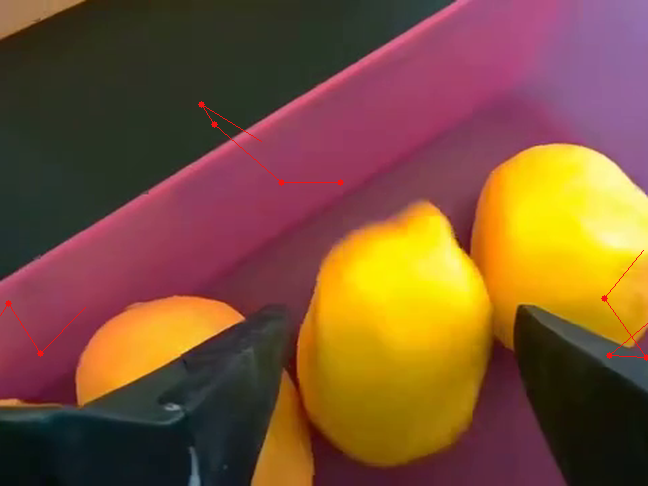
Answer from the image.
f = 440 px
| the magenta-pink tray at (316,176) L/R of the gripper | Left |
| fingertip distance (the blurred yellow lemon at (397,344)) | 7 millimetres |
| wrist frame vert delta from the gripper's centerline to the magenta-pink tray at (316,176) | Up 29 millimetres |
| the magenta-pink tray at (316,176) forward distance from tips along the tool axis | 44 millimetres |
